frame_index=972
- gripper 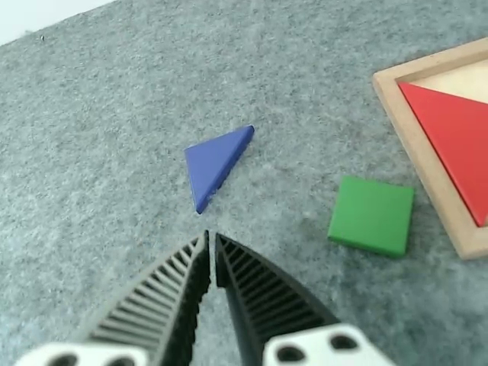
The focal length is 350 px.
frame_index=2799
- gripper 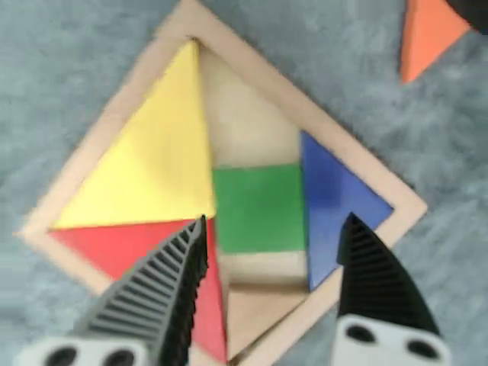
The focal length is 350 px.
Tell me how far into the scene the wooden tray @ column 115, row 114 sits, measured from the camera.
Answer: 5.0 in or so.
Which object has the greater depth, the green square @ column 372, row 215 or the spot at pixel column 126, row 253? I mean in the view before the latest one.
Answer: The spot at pixel column 126, row 253 is further away.
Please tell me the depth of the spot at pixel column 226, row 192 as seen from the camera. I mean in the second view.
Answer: It's about 5.2 in away.
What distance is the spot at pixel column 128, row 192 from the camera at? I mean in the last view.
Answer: That's 5.3 in.
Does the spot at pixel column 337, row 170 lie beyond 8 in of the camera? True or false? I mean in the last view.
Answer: false
